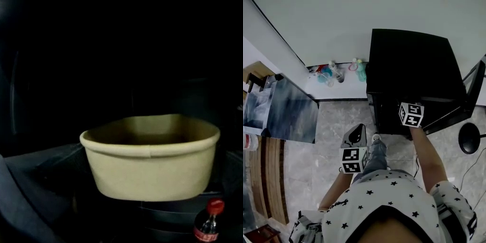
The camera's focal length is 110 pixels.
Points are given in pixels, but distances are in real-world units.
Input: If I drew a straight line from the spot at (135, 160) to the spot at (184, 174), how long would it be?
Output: 26 millimeters
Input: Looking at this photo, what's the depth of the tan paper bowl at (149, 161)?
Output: 51 millimeters
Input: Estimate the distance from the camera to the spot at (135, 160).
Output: 53 millimeters
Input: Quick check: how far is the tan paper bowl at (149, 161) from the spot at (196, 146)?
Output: 24 millimeters
